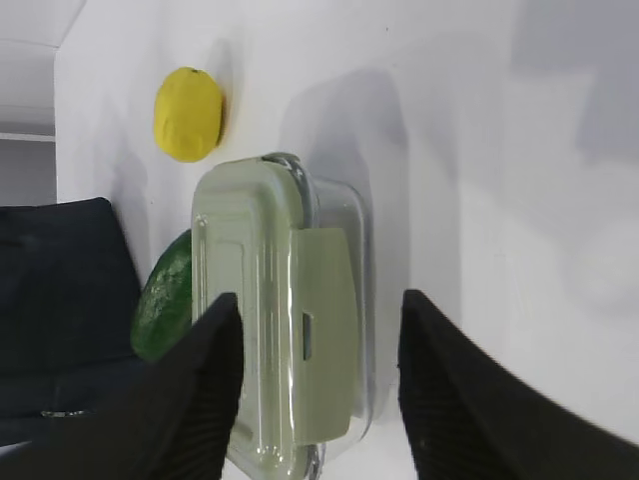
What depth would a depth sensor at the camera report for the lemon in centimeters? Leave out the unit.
32.8
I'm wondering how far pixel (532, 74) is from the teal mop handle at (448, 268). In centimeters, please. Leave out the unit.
no teal mop handle visible
